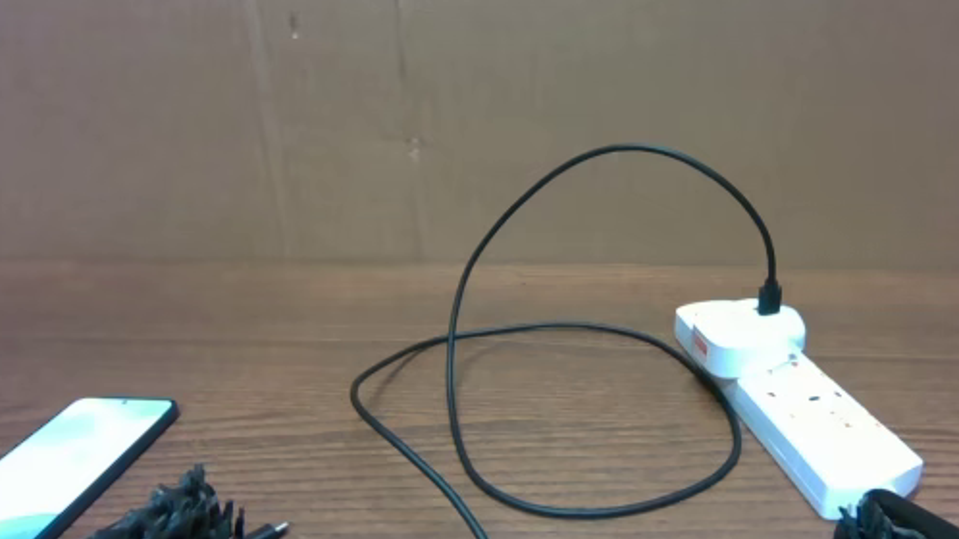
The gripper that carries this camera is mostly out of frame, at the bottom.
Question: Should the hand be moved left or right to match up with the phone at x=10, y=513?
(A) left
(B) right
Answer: A

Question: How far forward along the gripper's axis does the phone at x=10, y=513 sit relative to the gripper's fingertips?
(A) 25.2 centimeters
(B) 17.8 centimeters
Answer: B

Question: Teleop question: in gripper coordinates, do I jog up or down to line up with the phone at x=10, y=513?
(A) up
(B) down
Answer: B

